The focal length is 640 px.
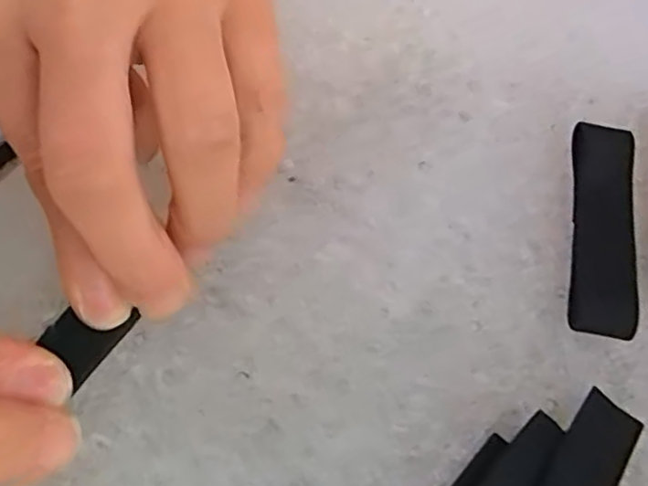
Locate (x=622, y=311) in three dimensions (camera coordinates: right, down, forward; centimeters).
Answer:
(7.6, 1.7, 16.6)

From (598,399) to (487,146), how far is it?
0.239 feet

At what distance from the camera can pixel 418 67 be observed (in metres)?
0.192

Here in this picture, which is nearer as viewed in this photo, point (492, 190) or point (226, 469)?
point (226, 469)

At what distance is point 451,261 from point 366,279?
2.4 cm

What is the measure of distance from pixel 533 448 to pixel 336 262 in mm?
64

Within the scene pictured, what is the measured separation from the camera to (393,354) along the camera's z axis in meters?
0.166

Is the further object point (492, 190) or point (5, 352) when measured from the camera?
point (492, 190)

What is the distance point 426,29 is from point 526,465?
0.126m

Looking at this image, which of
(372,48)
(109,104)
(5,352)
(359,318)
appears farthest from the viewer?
(372,48)

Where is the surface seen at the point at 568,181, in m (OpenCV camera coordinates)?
(0.070, -0.018, 0.184)

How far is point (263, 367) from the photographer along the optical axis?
0.163 m

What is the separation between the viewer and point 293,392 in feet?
0.531

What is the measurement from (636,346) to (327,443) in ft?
0.274

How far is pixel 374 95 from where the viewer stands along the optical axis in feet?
0.612

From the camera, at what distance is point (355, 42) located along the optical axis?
0.194m

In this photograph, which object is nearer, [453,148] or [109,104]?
[109,104]

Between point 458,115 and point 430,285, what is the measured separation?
2.07 inches

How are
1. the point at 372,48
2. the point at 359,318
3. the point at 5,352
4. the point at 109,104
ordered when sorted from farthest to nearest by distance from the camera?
the point at 372,48
the point at 359,318
the point at 5,352
the point at 109,104

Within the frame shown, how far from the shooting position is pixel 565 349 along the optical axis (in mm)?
170

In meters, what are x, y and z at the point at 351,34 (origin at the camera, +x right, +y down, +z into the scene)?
(0.009, -0.065, 0.195)

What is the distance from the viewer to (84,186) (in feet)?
0.411

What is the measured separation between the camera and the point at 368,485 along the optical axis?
0.157m
